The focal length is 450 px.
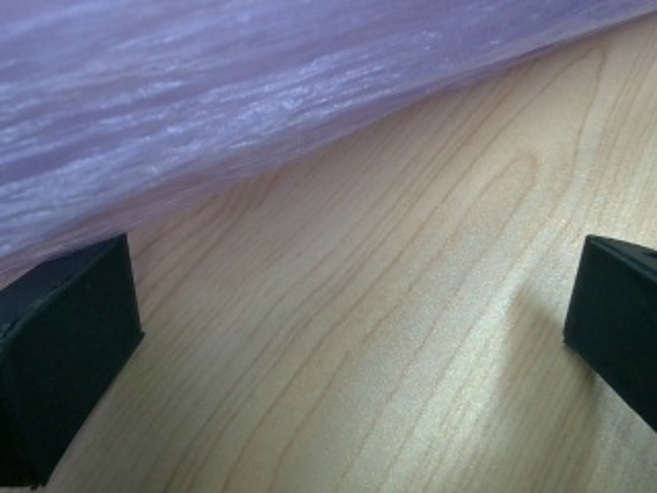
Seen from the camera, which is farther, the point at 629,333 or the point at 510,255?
the point at 510,255

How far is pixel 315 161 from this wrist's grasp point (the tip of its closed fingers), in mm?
31

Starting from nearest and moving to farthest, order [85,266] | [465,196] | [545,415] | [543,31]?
[85,266] < [545,415] < [465,196] < [543,31]

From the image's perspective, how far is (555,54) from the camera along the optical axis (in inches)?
5.32

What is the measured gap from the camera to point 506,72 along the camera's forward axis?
0.426ft

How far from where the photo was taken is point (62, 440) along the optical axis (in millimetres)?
65

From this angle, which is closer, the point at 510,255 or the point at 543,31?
the point at 510,255

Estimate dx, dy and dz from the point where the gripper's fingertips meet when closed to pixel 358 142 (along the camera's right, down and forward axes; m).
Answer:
(0.002, -0.035, 0.005)

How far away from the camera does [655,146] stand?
12.2 centimetres

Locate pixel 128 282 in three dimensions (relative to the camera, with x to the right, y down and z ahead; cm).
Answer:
(-3.8, 0.7, 8.3)

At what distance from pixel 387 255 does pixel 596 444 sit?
0.057m

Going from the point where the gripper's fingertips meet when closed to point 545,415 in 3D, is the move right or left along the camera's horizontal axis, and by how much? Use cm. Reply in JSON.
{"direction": "right", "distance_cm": 3.9}

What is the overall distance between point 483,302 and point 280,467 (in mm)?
56

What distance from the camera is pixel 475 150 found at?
119mm

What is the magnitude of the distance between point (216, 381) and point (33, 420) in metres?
0.038

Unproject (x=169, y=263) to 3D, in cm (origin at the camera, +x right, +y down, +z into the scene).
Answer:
(-3.7, 0.4, 10.2)

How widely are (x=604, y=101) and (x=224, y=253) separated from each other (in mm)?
113

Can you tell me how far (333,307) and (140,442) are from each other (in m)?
0.048

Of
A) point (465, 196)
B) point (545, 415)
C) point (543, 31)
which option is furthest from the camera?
point (543, 31)

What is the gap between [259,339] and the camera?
9.6 centimetres

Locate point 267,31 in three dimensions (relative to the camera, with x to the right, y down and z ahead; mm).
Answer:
(-17, -61, 125)

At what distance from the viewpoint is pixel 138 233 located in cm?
9.9

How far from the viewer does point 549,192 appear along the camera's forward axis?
0.377ft

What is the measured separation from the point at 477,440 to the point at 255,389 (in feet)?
0.152

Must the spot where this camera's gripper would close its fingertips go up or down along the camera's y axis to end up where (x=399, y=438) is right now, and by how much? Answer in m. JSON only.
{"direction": "down", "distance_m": 0.031}

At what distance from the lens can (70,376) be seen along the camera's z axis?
68mm
